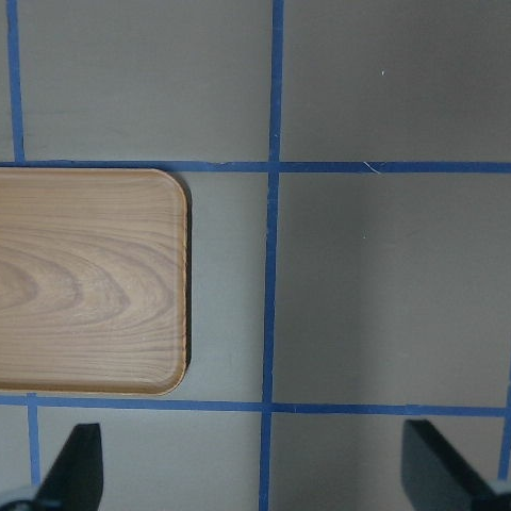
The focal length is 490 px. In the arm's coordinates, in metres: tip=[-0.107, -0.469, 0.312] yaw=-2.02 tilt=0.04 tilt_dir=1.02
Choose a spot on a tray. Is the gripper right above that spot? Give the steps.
Tray: at (27, 279)
Going straight down, the gripper lands at: (238, 280)
Offset right in the image ≈ -0.209 m
Offset up in the image ≈ 0.003 m
Image right, in the arm's axes = (cos(yaw), sin(yaw)) = (cos(-2.02), sin(-2.02)) = (-0.434, -0.901)
Image up, in the arm's axes = (-sin(yaw), cos(yaw)) = (0.901, -0.434)
Move = offset right × image right + offset up × image up = -0.209 × (-0.434, -0.901) + 0.003 × (0.901, -0.434) = (0.093, 0.187) m
Target = tip + move = (-0.107, -0.469) + (0.093, 0.187) = (-0.014, -0.282) m
Distance to move = √(0.093² + 0.187²) = 0.209 m
Lined up (within 0.02 m)? 0.209 ≥ 0.02, so no
